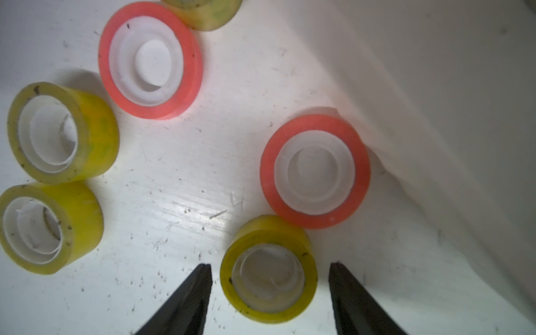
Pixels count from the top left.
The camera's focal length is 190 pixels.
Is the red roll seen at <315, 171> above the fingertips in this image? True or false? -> True
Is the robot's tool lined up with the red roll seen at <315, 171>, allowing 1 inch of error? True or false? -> False
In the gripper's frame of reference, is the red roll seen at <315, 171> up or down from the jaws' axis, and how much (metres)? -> 0.041 up
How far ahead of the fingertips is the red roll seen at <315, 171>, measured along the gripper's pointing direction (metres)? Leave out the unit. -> 0.025
